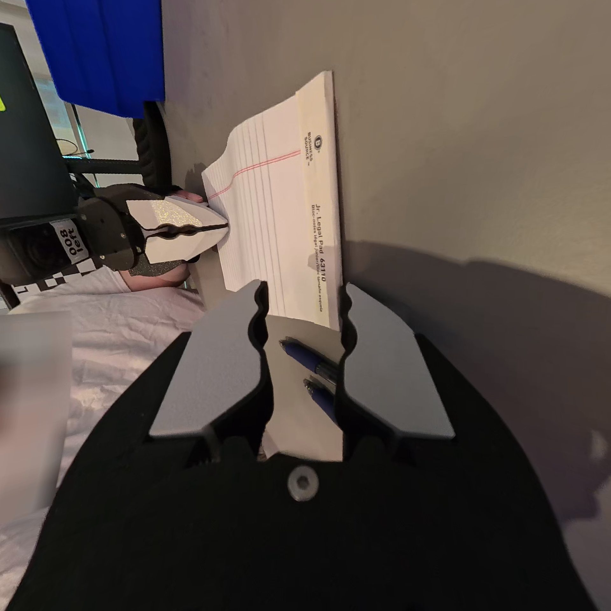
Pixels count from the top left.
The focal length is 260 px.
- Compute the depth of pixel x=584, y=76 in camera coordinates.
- about 2.4 inches
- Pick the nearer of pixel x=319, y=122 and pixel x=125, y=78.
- pixel x=319, y=122
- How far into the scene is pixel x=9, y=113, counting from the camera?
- about 44.8 inches
